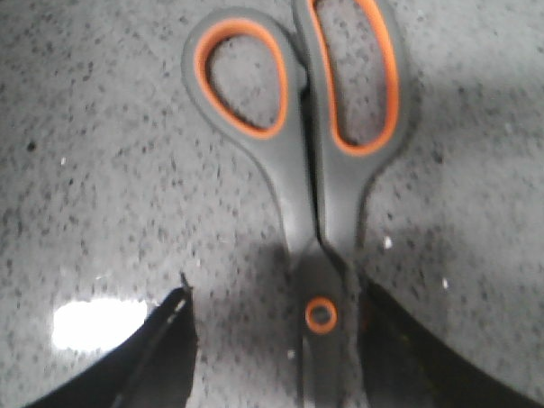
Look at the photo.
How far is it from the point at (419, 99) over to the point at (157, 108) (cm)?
Approximately 9.7cm
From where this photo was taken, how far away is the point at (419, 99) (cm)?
Approximately 16.2cm
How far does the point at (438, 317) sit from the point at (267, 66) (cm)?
Approximately 10.9cm
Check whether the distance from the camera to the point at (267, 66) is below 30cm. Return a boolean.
True
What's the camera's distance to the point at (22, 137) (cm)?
Approximately 16.4cm
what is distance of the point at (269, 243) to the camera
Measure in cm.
Approximately 16.0cm
